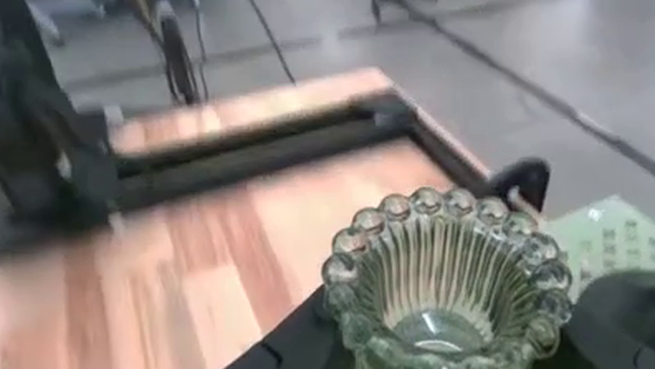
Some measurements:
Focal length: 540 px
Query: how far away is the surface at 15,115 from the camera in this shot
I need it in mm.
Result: 426
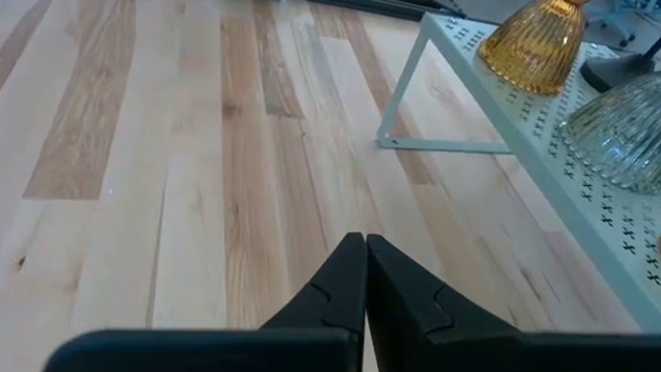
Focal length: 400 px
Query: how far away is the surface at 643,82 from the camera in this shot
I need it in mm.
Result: 219
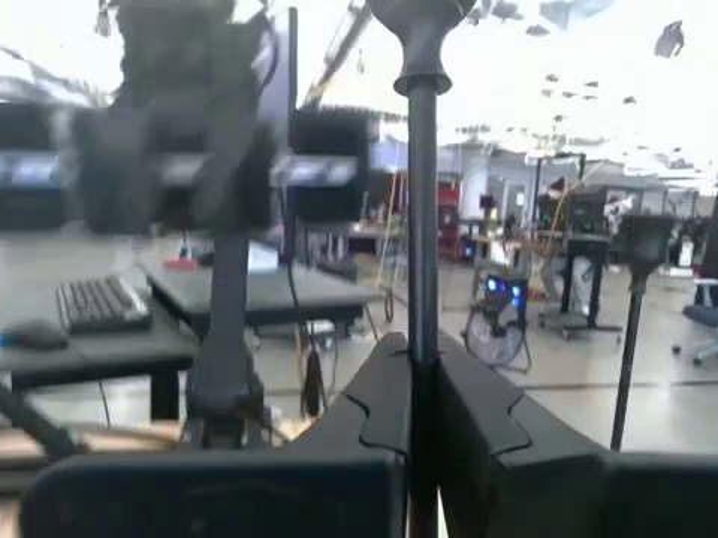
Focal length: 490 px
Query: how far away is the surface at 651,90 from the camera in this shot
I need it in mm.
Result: 4690
